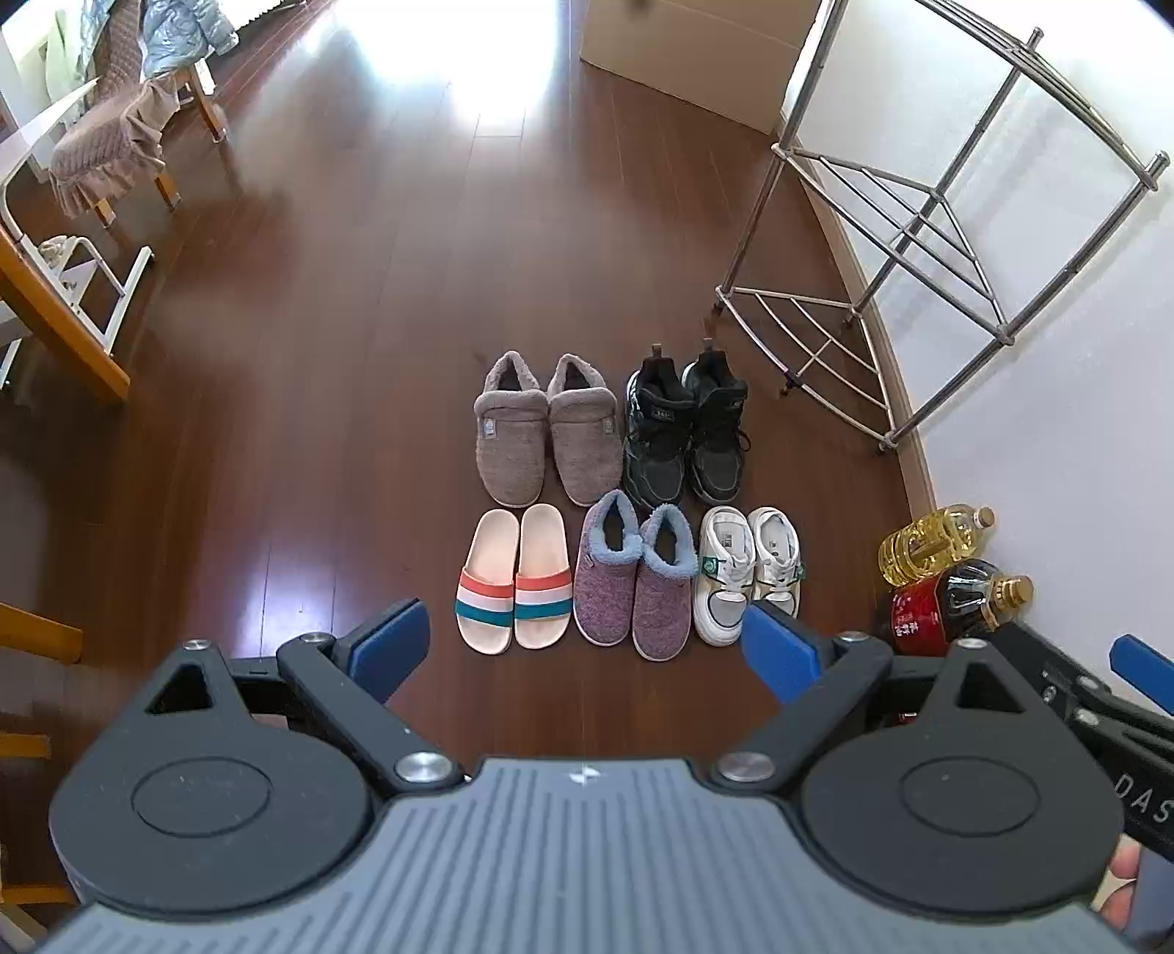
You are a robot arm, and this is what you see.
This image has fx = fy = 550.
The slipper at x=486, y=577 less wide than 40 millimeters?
no
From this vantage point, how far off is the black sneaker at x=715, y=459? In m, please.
0.945 meters
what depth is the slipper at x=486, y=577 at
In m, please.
0.864 meters
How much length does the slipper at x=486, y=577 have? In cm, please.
24.1 centimeters
